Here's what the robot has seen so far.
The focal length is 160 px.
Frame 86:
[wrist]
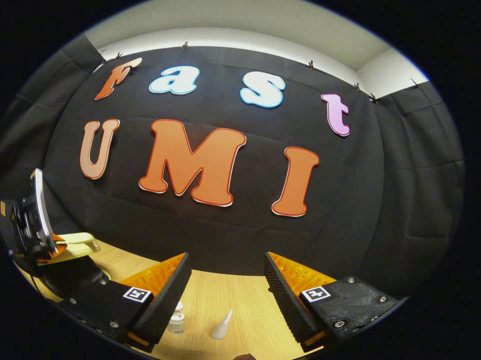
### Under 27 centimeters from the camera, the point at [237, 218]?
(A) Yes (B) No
(B)

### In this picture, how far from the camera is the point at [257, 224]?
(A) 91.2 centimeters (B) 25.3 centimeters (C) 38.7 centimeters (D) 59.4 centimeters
(D)

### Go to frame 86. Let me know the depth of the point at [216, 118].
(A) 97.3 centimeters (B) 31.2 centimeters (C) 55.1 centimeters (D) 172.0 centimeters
(C)

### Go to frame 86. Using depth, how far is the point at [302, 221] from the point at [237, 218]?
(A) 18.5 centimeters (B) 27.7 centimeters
(B)

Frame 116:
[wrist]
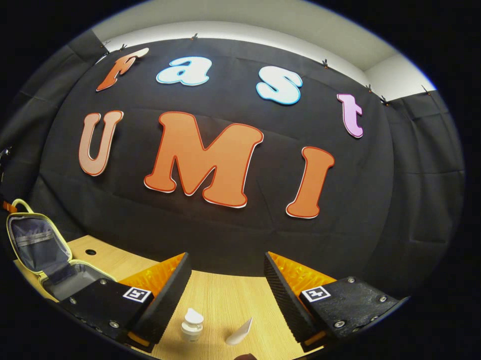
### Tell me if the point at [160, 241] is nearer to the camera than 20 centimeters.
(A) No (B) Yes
(A)

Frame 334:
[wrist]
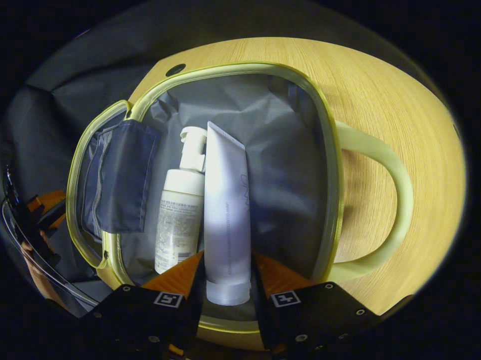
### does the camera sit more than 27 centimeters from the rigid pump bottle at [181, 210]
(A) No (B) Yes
(A)

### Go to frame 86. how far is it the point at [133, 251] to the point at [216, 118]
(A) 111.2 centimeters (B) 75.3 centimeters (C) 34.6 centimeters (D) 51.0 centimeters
(B)

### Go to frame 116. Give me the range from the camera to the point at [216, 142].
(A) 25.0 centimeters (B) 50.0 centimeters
(B)

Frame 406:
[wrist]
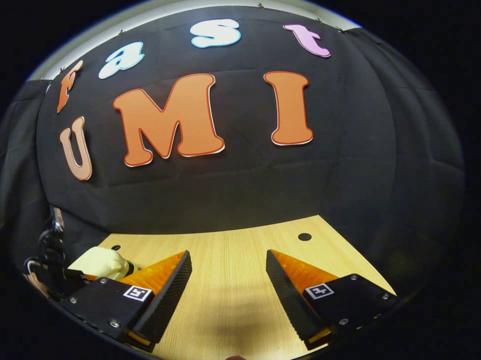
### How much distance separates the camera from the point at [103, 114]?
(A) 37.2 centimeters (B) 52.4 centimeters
(A)

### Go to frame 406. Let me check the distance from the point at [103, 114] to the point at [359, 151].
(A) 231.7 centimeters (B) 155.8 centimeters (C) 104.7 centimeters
(C)

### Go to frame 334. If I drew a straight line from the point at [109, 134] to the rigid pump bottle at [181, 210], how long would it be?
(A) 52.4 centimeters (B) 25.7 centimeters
(B)

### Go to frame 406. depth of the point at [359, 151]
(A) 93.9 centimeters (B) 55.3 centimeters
(B)

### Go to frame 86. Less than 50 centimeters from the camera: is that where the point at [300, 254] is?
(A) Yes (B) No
(B)

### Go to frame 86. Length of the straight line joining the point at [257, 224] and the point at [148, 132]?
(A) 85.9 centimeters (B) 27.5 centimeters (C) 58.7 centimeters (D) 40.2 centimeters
(C)

